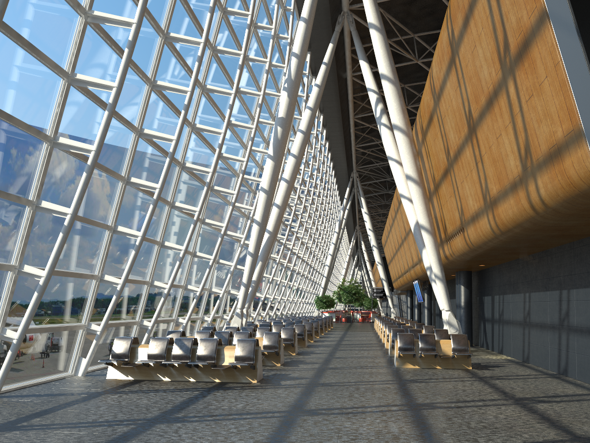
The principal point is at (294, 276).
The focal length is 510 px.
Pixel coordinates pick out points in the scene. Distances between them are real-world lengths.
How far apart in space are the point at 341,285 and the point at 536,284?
3752 cm

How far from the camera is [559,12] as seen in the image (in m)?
6.45

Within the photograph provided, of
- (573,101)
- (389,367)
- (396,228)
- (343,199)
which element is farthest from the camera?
(343,199)

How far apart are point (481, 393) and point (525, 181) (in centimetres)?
381

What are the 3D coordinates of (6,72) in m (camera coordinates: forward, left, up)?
(7.36, 4.19, 2.96)

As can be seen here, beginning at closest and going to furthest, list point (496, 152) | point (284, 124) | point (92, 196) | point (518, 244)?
point (496, 152)
point (92, 196)
point (518, 244)
point (284, 124)

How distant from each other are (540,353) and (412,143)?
769 cm

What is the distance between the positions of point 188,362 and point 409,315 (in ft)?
118

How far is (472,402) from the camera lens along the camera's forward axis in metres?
8.35

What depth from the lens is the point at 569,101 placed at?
644 centimetres

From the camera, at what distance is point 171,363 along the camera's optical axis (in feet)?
33.2

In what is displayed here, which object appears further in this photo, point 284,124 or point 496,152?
point 284,124

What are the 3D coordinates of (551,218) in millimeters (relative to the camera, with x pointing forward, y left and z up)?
(8560, -4325, 983)

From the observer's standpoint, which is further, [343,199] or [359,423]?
[343,199]

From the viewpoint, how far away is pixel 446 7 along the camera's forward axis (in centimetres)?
2694

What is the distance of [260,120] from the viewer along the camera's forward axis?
63.3 ft

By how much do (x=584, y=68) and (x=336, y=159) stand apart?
37.6 metres

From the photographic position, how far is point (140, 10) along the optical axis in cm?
847

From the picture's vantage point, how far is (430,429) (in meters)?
6.51

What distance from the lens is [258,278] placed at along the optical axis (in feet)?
64.3

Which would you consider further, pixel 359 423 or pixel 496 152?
pixel 496 152

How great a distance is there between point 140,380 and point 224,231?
7034 millimetres

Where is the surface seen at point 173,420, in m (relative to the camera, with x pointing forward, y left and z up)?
(6.90, 1.65, -1.95)
